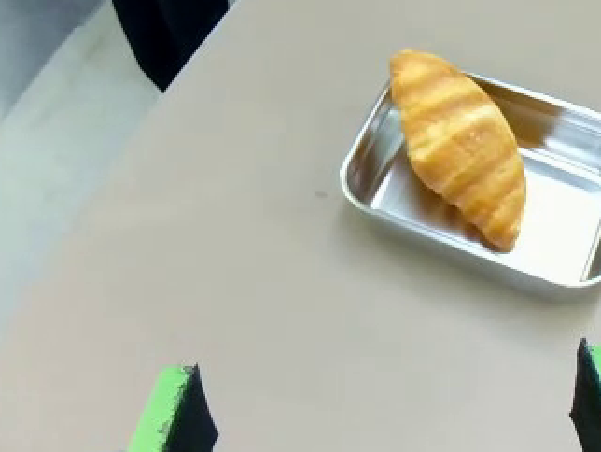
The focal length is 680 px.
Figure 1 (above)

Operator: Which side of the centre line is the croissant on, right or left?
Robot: Right.
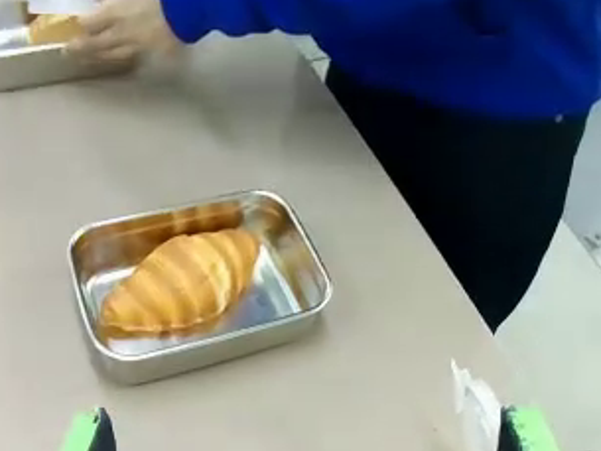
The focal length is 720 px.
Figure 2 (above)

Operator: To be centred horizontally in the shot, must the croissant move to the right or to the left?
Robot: Right.
